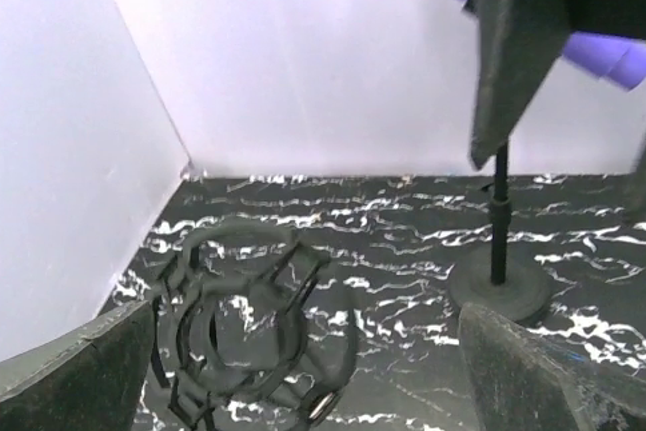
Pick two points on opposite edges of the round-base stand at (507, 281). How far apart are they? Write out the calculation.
True span: about 10.6 cm
Endpoints: (454, 267), (550, 293)
Apparent span = sqrt((550 - 454)^2 + (293 - 267)^2) = 99 px
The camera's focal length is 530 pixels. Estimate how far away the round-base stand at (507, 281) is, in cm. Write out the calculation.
Depth = focal length * true span / apparent span = 530 * 10.6 / 99 = 56.7 cm
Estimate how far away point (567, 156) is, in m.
0.70
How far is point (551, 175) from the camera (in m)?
0.71
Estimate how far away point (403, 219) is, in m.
0.71
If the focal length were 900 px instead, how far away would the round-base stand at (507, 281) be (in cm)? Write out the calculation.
Depth = focal length * true span / apparent span = 900 * 10.6 / 99 = 96.4 cm
